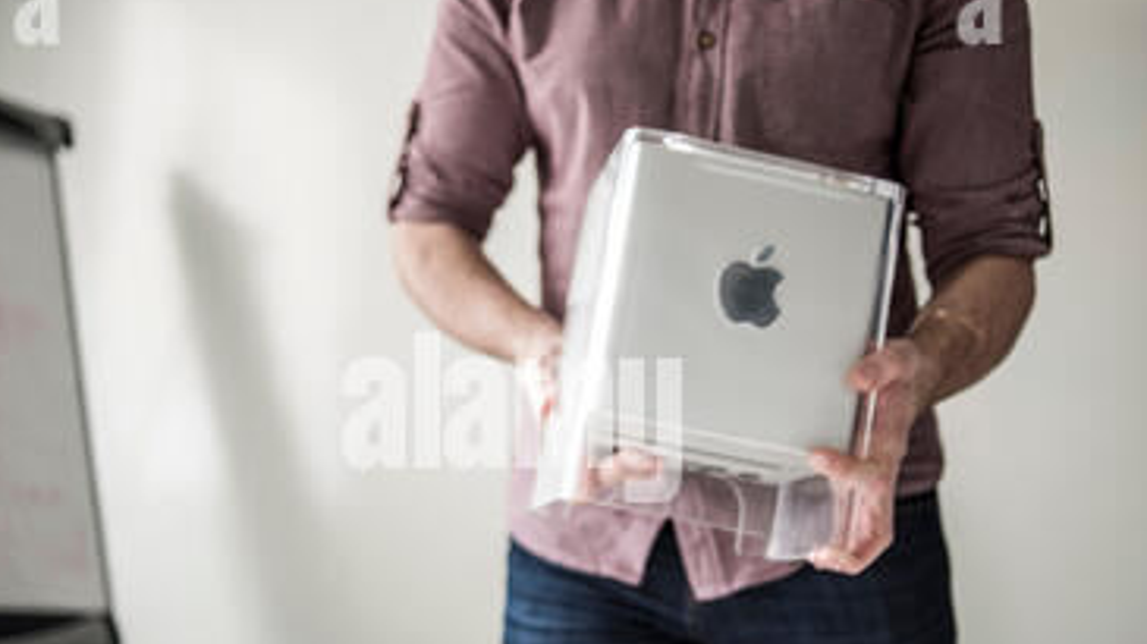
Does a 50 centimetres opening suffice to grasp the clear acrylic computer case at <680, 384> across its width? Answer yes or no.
Yes.
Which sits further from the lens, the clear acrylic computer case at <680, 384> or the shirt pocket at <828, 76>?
The shirt pocket.
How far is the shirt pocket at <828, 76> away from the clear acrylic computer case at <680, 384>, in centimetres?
40.0 centimetres.
